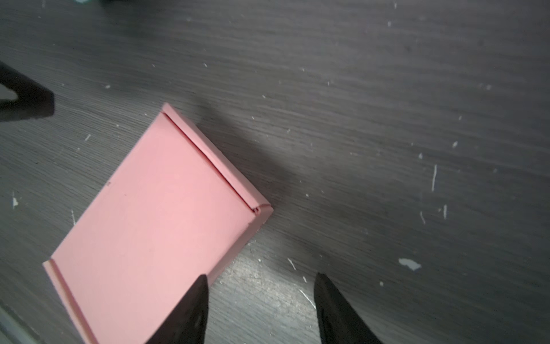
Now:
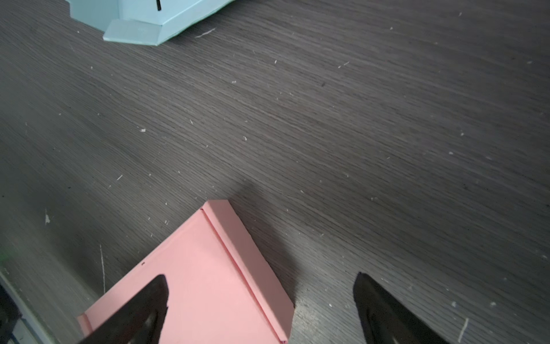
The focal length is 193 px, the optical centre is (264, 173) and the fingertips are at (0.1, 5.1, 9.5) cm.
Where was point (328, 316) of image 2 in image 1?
[307, 207]
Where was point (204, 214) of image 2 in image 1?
[166, 115]
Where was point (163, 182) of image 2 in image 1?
[131, 128]
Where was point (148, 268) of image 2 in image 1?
[114, 187]
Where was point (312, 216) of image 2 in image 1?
[277, 116]
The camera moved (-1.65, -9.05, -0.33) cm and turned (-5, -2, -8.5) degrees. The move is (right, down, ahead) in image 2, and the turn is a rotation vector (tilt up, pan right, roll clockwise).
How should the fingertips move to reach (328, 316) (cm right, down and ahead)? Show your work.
In image 1: (307, 207)
Lens distortion: small
With the camera's turn undone = (307, 207) rotated by (5, 2, 8.5) degrees = (309, 197)
Shift in y = 197 - 316 = -119 px
Pixels from centre = 197 - 173 = 24 px
Depth = (focal length × move down - pixels from centre × move ahead) / shift = (193 × (-9.05) - 24 × (-0.33)) / (-119) = (-1746.65 - (-7.92)) / (-119) = -1738.73 / (-119) = 14.6 cm
Right of the camera ≈ 4.9 cm
Down from the camera ≈ 10.1 cm
Offset = (right, down, depth) - fingertips = (4.9, 10.1, 14.6) - (0.1, 5.1, 9.5) = (4.8, 5.0, 5.1) cm
Would the fingertips close on that exact spot? no
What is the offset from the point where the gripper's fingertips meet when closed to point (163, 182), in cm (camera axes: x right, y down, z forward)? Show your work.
In image 1: (131, 128)
Lens distortion: small
With the camera's turn undone = (131, 128) rotated by (5, 2, 8.5) degrees = (146, 92)
Shift in y = 92 - 182 = -90 px
Pixels from centre = 92 - 173 = -81 px
Depth = (focal length × move down - pixels from centre × move ahead) / shift = (193 × (-9.05) - (-81) × (-0.33)) / (-90) = (-1746.65 - 26.73) / (-90) = -1773.38 / (-90) = 19.7 cm
Right of the camera = (x - centre x) × depth / focal length = (163 - 264) × 19.7 / 193 = -10.3 cm
Down from the camera = (y - centre y) × depth / focal length = (182 - 173) × 19.7 / 193 = 0.9 cm
Offset = (right, down, depth) - fingertips = (-10.3, 0.9, 19.7) - (0.1, 5.1, 9.5) = (-10.4, -4.2, 10.2) cm
Would the fingertips close on that exact spot? no
